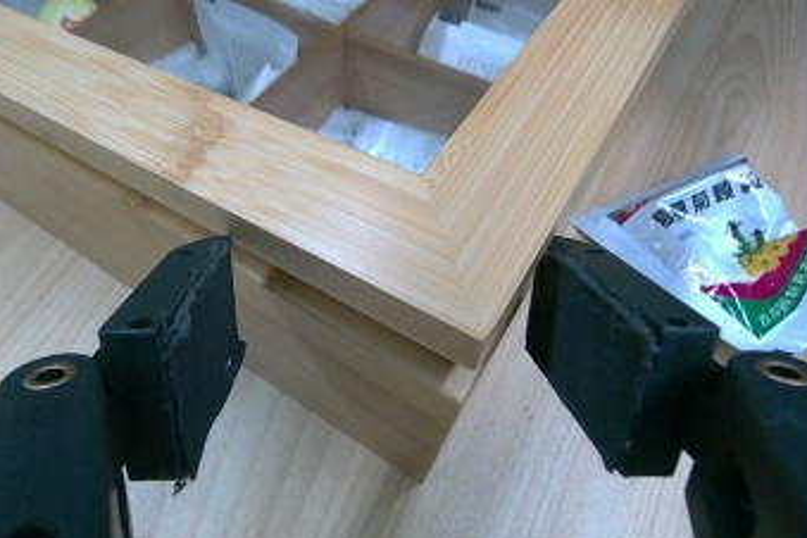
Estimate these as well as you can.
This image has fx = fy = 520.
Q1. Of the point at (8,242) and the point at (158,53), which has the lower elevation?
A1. The point at (8,242)

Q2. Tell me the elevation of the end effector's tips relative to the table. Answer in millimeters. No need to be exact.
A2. 69 millimeters

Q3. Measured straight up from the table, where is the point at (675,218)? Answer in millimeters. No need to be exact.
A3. 16 millimeters

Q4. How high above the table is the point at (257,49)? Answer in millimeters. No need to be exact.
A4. 64 millimeters

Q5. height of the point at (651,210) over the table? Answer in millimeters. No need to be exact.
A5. 16 millimeters

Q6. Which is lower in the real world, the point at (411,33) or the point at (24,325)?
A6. The point at (24,325)

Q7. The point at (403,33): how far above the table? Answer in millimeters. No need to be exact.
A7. 55 millimeters

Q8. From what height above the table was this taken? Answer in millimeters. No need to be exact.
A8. 165 millimeters

